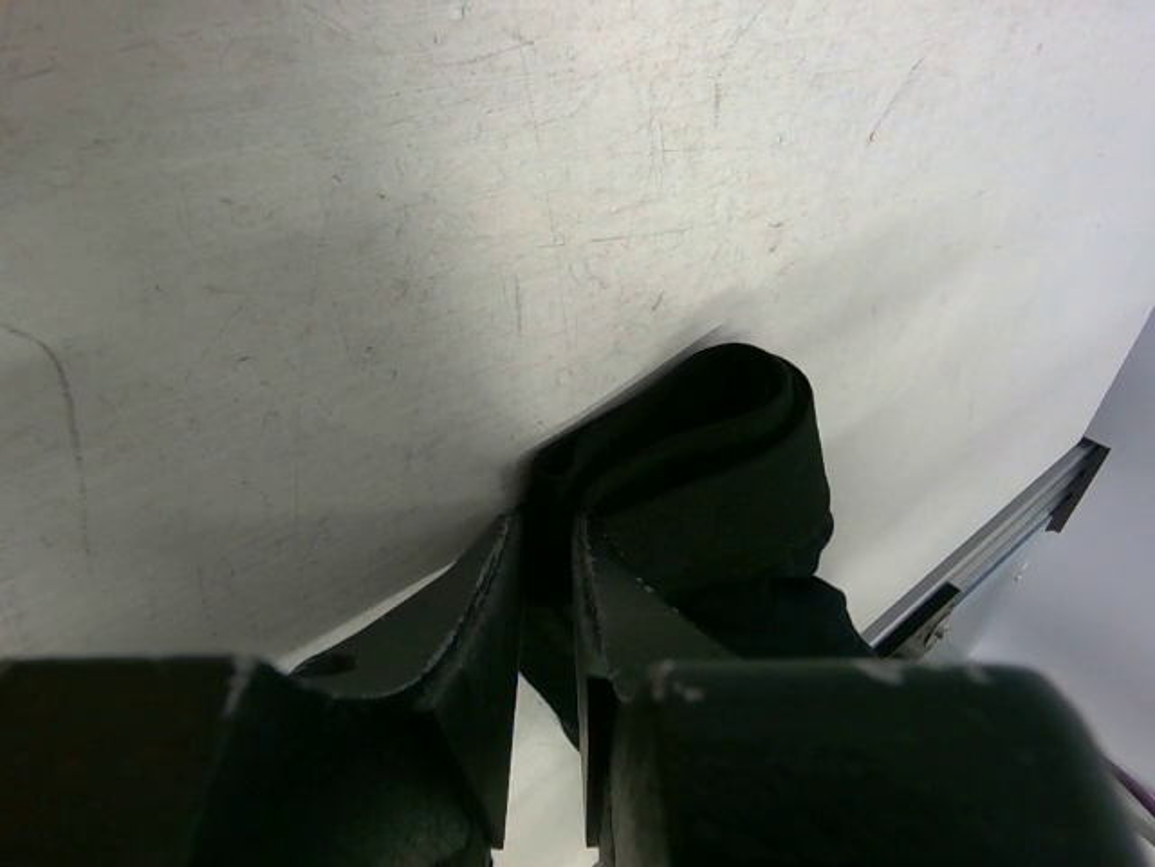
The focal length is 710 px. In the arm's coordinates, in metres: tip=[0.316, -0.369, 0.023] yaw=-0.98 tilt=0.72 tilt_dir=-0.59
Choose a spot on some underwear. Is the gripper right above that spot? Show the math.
Underwear: at (722, 461)
Spot straight below the gripper: (550, 523)
Offset right in the image ≈ 0.039 m
Offset up in the image ≈ 0.005 m
Image right, in the arm's axes = (cos(yaw), sin(yaw)) = (cos(-0.98), sin(-0.98)) = (0.557, -0.830)
Image up, in the arm's axes = (-sin(yaw), cos(yaw)) = (0.830, 0.557)
Move = offset right * image right + offset up * image up = 0.039 * (0.557, -0.830) + 0.005 * (0.830, 0.557) = (0.026, -0.030) m
Target = tip + move = (0.316, -0.369) + (0.026, -0.030) = (0.342, -0.399) m
Length of the move = sqrt(0.026^2 + (-0.030)^2) = 0.040 m
Lined up (within 0.02 m)? 0.040 >= 0.02, so no
